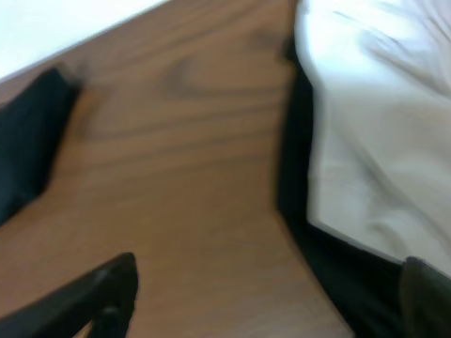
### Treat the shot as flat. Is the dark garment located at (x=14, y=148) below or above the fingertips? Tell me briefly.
In the shot, the dark garment located at (x=14, y=148) is above the fingertips.

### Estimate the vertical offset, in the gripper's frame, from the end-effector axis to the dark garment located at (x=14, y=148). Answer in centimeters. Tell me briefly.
It's 2.4 cm down in the gripper's frame.

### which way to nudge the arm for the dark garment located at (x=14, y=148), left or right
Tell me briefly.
Left, no doubt.

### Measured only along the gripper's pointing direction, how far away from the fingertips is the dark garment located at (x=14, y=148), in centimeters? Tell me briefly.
17.4 cm along the approach axis.

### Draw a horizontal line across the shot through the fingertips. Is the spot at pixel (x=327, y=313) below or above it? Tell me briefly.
The spot at pixel (x=327, y=313) appears below the fingertips in the shot.

